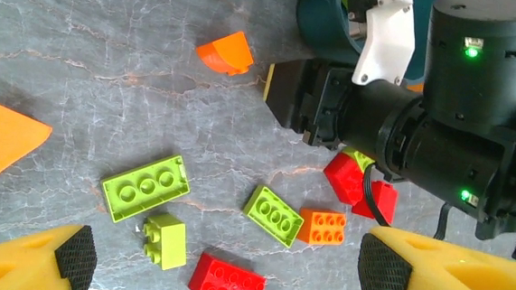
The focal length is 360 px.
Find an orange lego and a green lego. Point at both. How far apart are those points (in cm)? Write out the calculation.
Orange lego: pixel (322, 228), depth ≈ 35.8 cm
Green lego: pixel (266, 209), depth ≈ 33.5 cm
Difference across the image ≈ 6.5 cm
Depth difference = 35.8 - 33.5 = 2.3 cm
Total distance = √(difference across the image² + depth difference²) = √(6.5² + 2.3²) = 6.9 cm
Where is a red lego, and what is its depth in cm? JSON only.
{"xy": [220, 282], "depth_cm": 29.9}
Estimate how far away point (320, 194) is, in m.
0.38
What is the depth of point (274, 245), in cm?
35.1
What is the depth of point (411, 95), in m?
0.24
